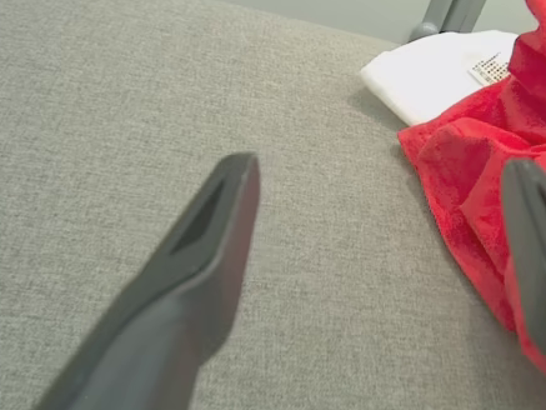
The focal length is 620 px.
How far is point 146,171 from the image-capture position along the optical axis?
0.279 m

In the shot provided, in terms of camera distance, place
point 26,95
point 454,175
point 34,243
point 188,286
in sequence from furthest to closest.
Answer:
1. point 26,95
2. point 454,175
3. point 34,243
4. point 188,286

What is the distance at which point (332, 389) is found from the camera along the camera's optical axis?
0.735ft

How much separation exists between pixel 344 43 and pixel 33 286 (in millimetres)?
283

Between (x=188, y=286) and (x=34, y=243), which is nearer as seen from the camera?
(x=188, y=286)

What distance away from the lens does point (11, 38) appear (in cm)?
33.4

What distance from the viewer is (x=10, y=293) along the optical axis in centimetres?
22.7

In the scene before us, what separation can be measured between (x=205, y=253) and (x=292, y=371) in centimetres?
15.2

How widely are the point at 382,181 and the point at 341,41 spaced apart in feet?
0.544

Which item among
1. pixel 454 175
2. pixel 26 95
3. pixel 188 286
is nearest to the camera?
pixel 188 286

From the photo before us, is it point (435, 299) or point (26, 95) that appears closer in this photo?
point (435, 299)

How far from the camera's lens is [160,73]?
1.110 ft

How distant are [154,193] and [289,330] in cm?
8.5

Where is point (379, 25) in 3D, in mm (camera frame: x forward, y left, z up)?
(810, -146, 248)

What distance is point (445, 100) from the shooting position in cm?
33.2

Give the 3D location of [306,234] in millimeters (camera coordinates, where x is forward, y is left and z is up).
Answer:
(271, -15, -12)

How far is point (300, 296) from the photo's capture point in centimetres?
24.8

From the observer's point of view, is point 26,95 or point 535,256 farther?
point 26,95

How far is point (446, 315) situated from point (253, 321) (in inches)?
3.26

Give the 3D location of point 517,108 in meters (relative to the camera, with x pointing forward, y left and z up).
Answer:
(0.275, -0.117, 0.046)

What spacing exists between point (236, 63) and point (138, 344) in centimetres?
30.8

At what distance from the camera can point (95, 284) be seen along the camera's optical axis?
0.770ft

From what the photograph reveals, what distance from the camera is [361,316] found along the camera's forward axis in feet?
0.808
